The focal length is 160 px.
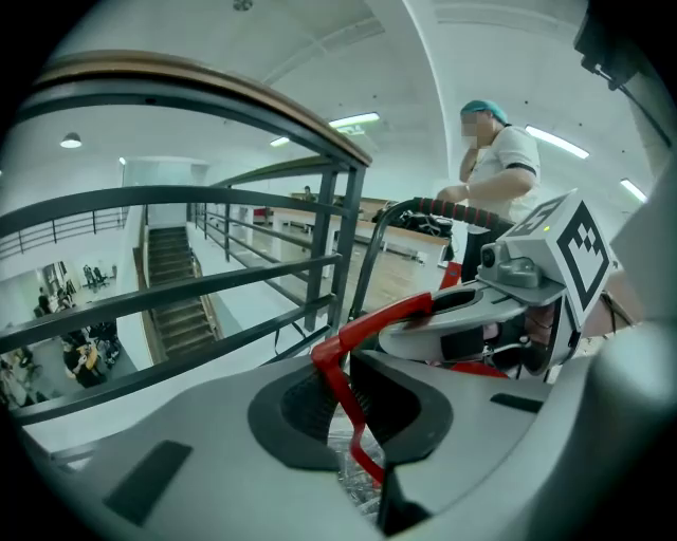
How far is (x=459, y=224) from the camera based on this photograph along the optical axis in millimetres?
3332

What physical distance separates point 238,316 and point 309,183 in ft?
18.493

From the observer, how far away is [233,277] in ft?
1.028

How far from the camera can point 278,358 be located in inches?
20.81

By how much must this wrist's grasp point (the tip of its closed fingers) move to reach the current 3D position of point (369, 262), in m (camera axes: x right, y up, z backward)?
(0.057, 0.073, -0.291)

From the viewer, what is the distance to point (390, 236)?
0.728m

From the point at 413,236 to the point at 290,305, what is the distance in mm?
900

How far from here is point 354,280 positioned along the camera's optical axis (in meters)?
2.113

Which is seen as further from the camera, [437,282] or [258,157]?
[258,157]

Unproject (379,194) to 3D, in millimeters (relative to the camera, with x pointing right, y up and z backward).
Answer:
(1020, 2187, -4359)

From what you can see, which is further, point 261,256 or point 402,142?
point 402,142

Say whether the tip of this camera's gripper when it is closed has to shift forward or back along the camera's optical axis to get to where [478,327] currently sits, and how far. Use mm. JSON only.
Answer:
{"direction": "back", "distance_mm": 27}

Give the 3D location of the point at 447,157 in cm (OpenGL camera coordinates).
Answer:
(181.8, 197.0, -218.5)

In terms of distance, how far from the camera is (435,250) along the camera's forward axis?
2.060 ft

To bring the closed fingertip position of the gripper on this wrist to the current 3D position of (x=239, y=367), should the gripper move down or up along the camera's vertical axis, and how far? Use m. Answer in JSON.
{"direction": "down", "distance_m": 0.377}

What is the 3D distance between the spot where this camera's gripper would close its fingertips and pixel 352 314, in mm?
327

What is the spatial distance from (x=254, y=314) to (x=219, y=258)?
1307mm

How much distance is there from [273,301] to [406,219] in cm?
108.2

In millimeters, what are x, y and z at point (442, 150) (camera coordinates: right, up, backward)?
(1602, 1950, -2011)

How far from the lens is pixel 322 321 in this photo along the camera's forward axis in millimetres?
999

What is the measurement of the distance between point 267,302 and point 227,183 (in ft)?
4.285

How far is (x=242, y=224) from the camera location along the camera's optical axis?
1230 millimetres

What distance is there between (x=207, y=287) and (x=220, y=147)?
21.024 ft

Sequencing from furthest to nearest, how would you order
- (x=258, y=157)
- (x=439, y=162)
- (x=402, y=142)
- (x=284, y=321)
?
(x=258, y=157), (x=402, y=142), (x=439, y=162), (x=284, y=321)

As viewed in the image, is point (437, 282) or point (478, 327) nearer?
point (478, 327)

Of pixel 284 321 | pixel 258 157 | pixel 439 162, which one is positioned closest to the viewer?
pixel 284 321

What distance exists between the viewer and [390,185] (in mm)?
4089
